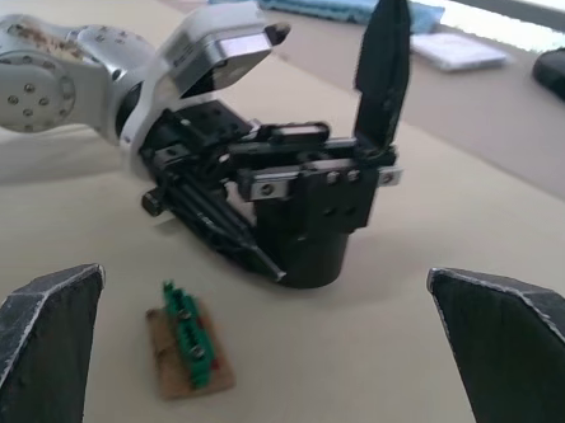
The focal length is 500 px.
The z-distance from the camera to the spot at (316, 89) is forty-nine centimetres.
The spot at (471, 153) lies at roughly forty-one centimetres from the camera.
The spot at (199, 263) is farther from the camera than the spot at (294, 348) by four centimetres.
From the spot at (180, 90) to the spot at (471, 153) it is twenty-six centimetres.
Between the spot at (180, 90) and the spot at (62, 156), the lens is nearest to the spot at (180, 90).
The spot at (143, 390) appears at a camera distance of nineteen centimetres.
